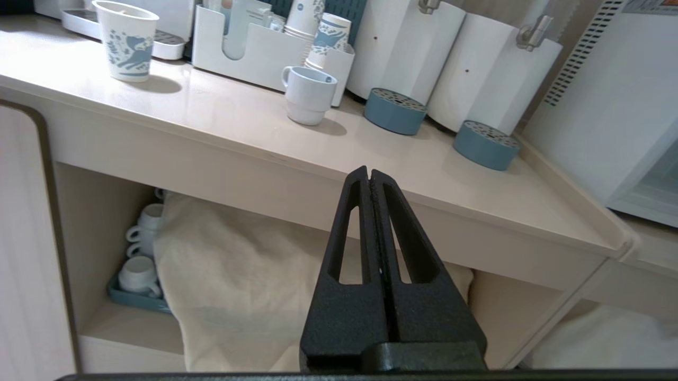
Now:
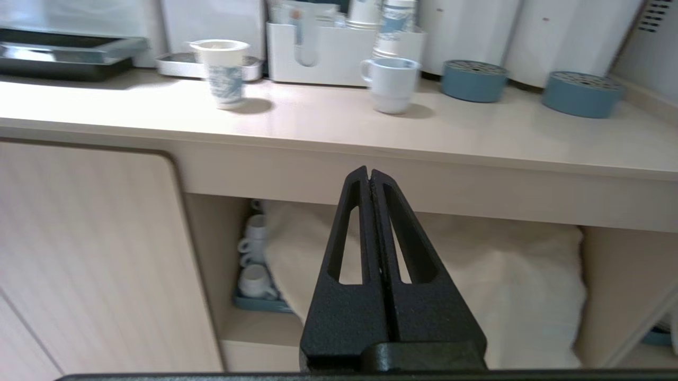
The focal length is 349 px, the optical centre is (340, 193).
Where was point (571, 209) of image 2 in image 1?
[451, 249]
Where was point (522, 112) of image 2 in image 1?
[430, 150]
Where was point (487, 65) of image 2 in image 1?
[411, 100]
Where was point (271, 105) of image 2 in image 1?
[179, 88]
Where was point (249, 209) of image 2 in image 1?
[151, 197]
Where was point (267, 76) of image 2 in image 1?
[189, 60]
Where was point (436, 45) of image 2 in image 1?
[366, 70]
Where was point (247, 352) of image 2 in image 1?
[109, 351]
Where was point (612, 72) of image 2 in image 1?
[520, 134]
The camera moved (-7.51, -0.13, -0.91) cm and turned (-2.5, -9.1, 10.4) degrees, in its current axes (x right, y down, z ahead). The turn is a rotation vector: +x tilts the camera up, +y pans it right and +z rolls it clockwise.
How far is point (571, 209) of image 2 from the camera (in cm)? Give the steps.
Same point in image 1: (451, 249)
Lens distortion: small
Corrected for the turn = (451, 249) rotated by (2.5, 9.1, -10.4) degrees = (523, 209)
Parallax in x = 523 - 571 = -48 px
Pixels from centre = 523 - 340 = 183 px
Depth = (focal length * move right - pixels from centre * move ahead) / parallax = (349 * (-7.51) - 183 * (-0.91)) / (-48) = (-2620.99 - (-166.53)) / (-48) = -2454.46 / (-48) = 51.1 cm
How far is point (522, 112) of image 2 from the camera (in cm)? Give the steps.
Same point in image 1: (430, 150)
Lens distortion: small
Corrected for the turn = (430, 150) rotated by (2.5, 9.1, -10.4) degrees = (481, 110)
Parallax in x = 481 - 522 = -41 px
Pixels from centre = 481 - 340 = 141 px
Depth = (focal length * move right - pixels from centre * move ahead) / parallax = (349 * (-7.51) - 141 * (-0.91)) / (-41) = (-2620.99 - (-128.31)) / (-41) = -2492.68 / (-41) = 60.8 cm
